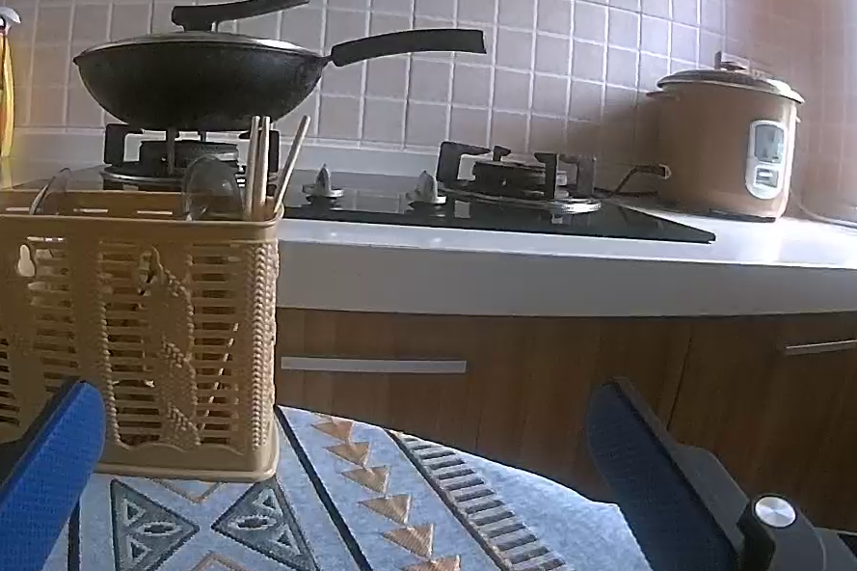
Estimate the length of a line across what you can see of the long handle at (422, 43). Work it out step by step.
Real size ≈ 16.9 cm
Edge pixels: (331, 51), (484, 38)
Size in pixels = sqrt((484 - 331)^2 + (51 - 38)^2) = 154 px
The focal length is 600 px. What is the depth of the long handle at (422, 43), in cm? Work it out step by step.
Depth = focal length * real size / size in pixels = 600 * 16.9 / 154 = 65.8 cm
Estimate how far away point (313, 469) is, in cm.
31.5
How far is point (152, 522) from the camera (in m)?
0.256
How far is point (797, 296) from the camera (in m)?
0.461
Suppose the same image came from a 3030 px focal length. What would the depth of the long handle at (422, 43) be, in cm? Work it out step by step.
Depth = focal length * real size / size in pixels = 3030 * 16.9 / 154 = 332.5 cm
